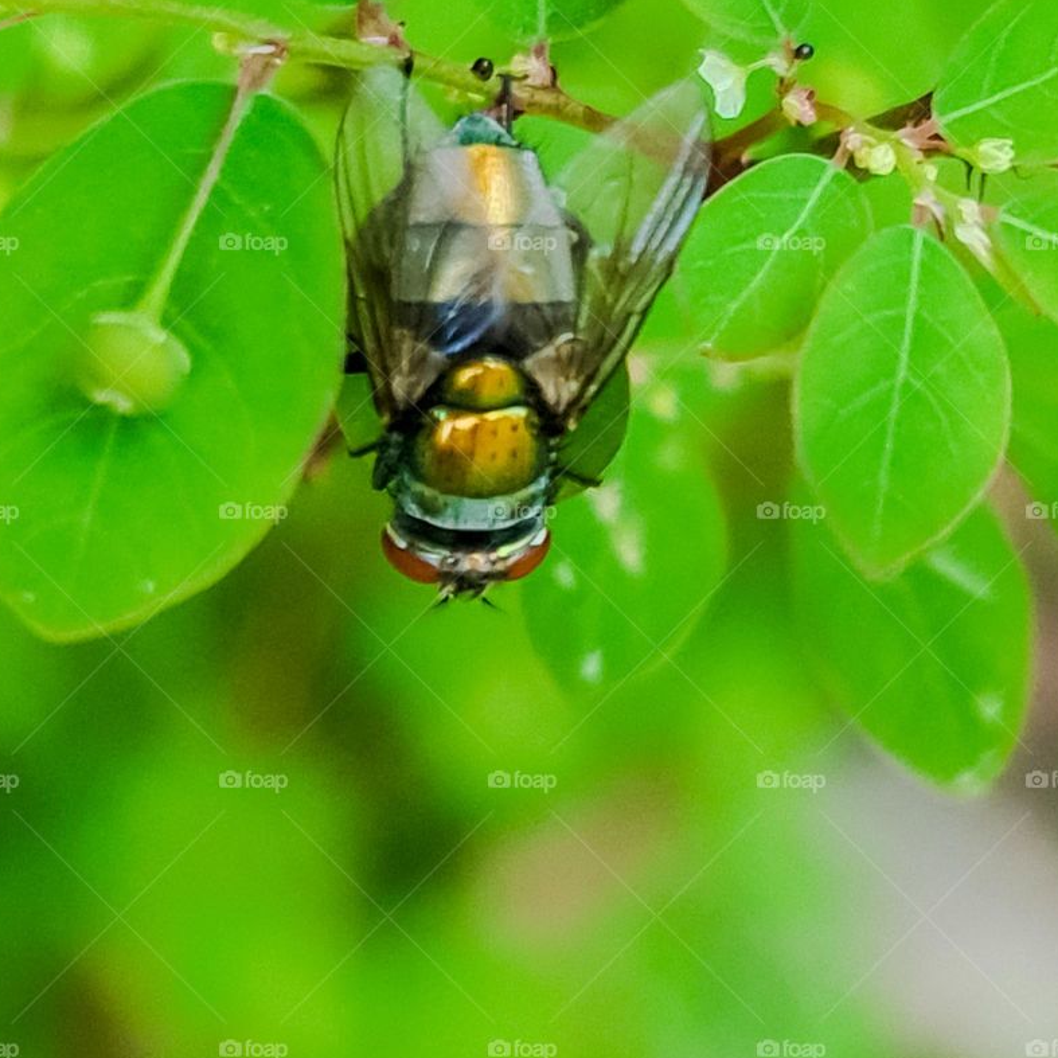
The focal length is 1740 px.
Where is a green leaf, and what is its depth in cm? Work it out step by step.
Position in the image: (217, 426)
Opposite edges: (35, 628), (257, 100)
Size in the image = √((257 − 35)² + (628 − 100)²) = 573 px
Actual size ≈ 1.1 cm
Distance from the camera = focal length × actual size ÷ size in the image = 1740 × 1.1 ÷ 573 = 3.3 cm
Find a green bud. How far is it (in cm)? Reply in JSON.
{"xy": [132, 363], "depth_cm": 3.1}
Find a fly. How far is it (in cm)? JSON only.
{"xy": [498, 307], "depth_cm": 3.4}
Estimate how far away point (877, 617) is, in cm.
3.7
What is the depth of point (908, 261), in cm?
3.4
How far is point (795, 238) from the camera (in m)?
0.034
